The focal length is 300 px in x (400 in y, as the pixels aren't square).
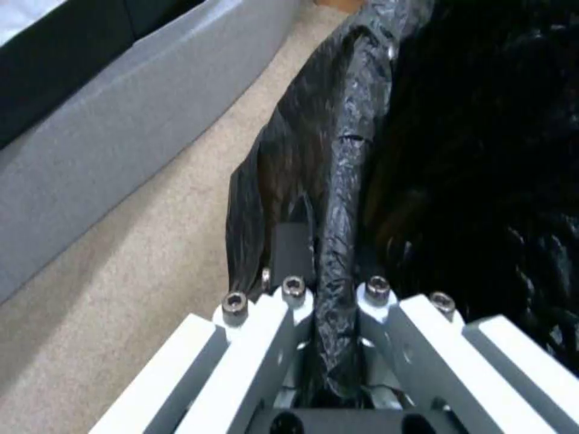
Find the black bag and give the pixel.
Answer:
(344, 181)

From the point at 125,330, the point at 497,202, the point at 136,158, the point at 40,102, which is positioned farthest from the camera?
the point at 136,158

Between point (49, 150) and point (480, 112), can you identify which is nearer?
point (480, 112)

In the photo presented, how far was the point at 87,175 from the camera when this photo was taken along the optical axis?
0.480 metres

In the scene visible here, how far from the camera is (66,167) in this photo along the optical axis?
44.6cm

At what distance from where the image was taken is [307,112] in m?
0.135

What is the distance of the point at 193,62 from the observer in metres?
0.569

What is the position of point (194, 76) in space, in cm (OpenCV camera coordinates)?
(-18.8, -21.0, 58.2)

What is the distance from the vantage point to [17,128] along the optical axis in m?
0.371

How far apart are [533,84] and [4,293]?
0.652 m

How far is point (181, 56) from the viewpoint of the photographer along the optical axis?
540mm

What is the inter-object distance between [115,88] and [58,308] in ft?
0.901

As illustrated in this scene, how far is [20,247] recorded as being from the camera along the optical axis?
0.435 meters

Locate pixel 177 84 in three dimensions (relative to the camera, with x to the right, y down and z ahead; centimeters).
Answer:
(-21.2, -18.9, 55.3)

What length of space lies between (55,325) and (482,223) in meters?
0.564

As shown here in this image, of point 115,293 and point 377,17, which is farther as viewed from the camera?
point 115,293

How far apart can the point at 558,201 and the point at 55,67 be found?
542mm

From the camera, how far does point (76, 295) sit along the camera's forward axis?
46.9 centimetres
